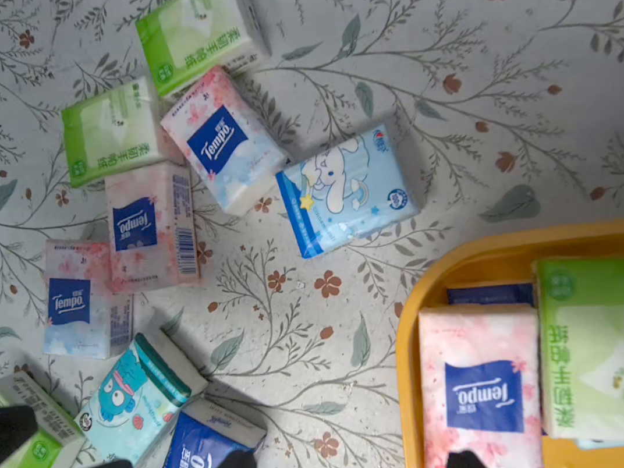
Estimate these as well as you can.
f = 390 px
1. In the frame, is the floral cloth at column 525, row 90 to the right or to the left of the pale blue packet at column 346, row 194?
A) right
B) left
A)
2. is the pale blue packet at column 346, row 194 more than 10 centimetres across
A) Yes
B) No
B)
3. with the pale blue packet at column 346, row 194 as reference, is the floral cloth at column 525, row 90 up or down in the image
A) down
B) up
B)
